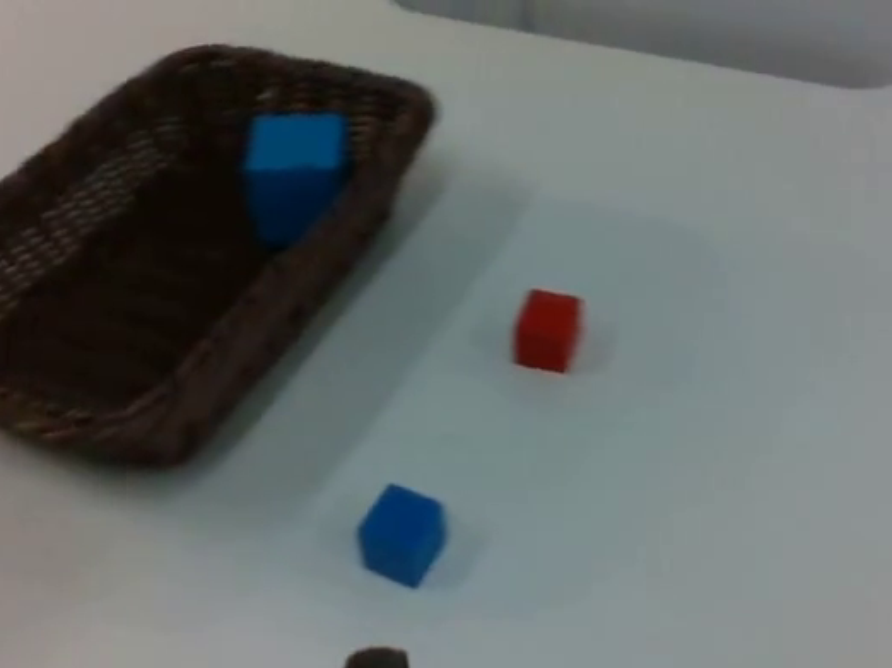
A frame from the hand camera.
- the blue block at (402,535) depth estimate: 45.8 centimetres.
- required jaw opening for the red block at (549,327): 3.5 centimetres.
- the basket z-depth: 45.2 centimetres.
